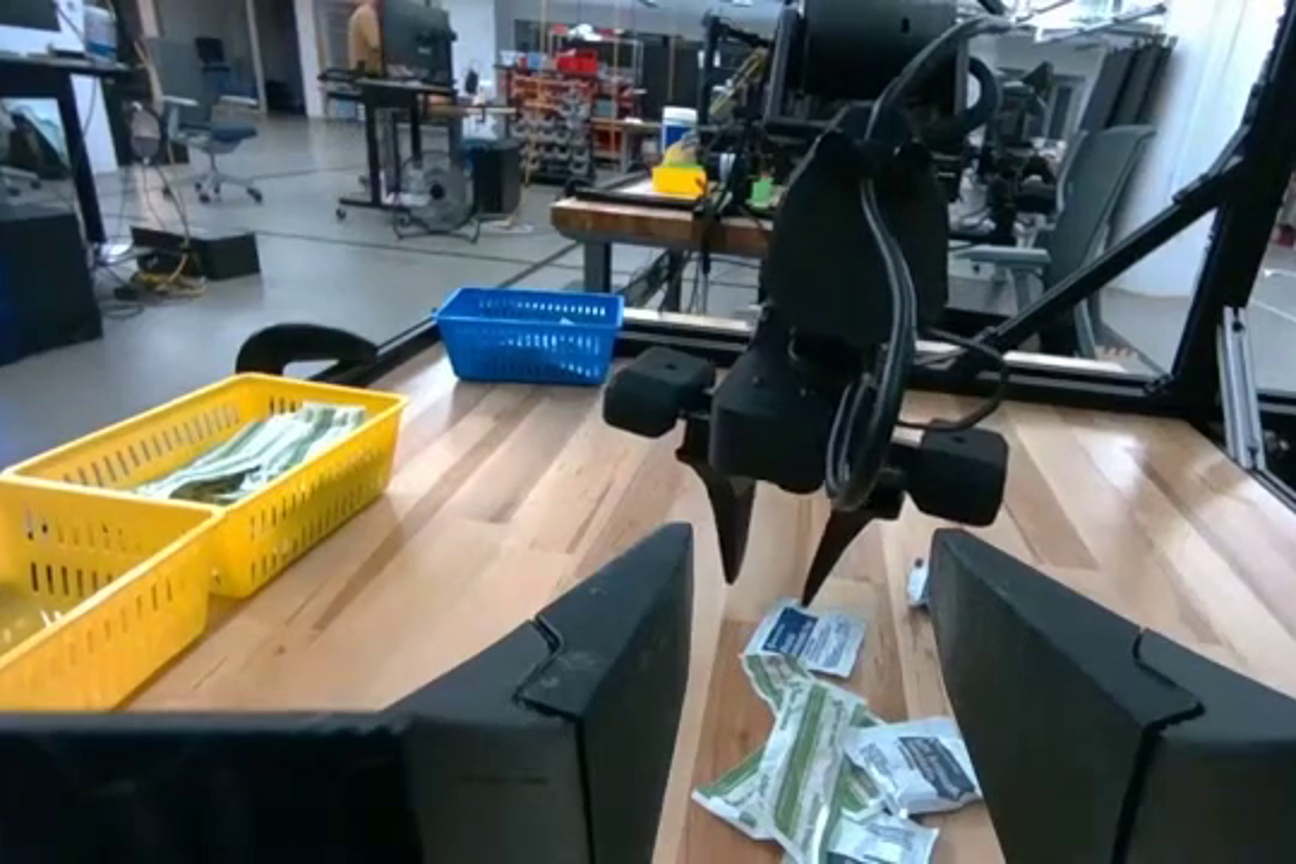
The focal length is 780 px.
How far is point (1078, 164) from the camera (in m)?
1.822
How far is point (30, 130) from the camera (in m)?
3.095
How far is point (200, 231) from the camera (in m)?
3.555
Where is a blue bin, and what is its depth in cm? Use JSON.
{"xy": [522, 334], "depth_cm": 65.6}
